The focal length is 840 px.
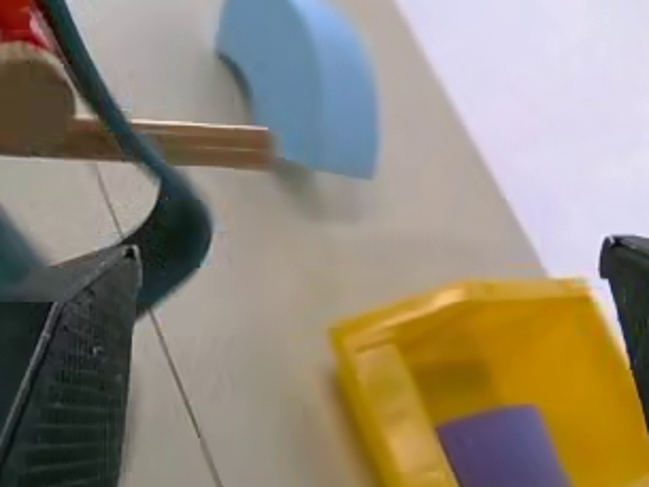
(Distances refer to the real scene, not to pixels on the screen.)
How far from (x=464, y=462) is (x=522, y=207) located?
1.146 feet

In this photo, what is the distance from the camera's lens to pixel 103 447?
8.3 cm

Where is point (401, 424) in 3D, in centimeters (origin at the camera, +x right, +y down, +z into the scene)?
(3.3, 7.8, 36.6)

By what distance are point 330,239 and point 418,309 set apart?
10.1 centimetres

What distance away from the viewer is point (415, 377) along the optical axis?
17.57 inches

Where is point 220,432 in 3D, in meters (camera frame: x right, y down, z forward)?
(-0.043, 0.078, 0.344)

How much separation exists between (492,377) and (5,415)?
0.43m

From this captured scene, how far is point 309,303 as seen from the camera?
0.43 meters

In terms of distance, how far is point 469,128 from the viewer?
2.372 feet

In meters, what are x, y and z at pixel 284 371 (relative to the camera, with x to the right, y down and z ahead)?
(-0.019, 0.059, 0.389)

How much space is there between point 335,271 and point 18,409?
39.5 centimetres

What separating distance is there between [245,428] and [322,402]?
0.05 m

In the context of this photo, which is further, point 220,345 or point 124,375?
point 220,345

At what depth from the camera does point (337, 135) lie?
436 millimetres

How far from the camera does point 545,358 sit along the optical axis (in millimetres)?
468

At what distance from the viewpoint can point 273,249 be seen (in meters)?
0.43

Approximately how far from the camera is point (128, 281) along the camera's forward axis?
99mm

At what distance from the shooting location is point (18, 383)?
0.07m

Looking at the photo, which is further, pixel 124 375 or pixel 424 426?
pixel 424 426
